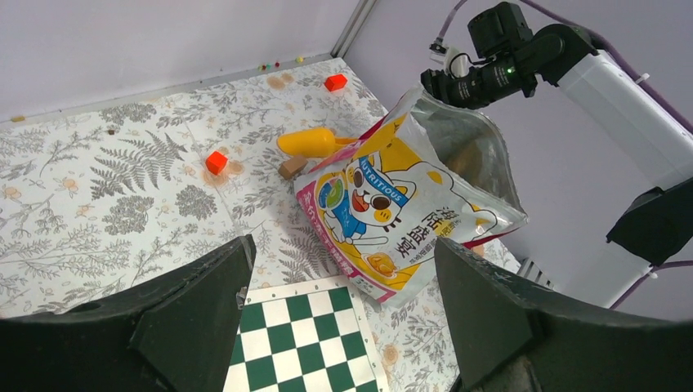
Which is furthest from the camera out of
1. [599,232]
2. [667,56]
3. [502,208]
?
[599,232]

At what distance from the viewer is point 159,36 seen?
1.788 feet

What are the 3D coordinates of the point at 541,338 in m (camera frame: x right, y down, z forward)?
(0.039, 0.028, 0.069)

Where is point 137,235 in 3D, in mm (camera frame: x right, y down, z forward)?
(-290, 49, 480)

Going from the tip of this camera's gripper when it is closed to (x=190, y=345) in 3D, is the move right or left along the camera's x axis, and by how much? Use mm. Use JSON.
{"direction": "left", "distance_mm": 40}

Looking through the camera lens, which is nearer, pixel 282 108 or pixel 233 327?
pixel 233 327

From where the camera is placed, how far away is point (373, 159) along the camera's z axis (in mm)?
431

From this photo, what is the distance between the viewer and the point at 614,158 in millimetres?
686

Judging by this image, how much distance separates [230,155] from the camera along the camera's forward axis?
0.62m

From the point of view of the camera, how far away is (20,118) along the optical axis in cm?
49.5

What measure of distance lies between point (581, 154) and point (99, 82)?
0.89 metres

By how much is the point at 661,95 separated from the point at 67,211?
0.94 meters

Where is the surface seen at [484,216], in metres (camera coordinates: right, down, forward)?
(0.167, 0.020, 0.431)

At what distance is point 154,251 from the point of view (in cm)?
48.0

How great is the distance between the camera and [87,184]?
1.583 feet

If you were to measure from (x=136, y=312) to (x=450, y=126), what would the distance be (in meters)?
0.49

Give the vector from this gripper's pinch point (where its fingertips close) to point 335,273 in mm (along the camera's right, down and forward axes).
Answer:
(-19, 106, 448)

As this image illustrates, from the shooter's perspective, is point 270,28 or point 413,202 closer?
point 413,202

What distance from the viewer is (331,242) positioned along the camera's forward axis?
539 mm

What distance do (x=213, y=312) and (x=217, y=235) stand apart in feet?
1.49

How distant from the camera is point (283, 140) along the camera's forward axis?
0.68m

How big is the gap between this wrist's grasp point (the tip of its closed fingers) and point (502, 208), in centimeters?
32.8

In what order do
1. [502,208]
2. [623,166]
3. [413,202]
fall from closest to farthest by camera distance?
1. [502,208]
2. [413,202]
3. [623,166]

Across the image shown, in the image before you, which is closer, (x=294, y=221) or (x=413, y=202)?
(x=413, y=202)

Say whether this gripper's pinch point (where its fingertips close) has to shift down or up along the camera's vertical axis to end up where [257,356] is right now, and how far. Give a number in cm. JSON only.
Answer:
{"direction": "down", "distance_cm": 19.3}

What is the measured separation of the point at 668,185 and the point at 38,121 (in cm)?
82.0

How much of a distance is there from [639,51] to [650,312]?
0.54 metres
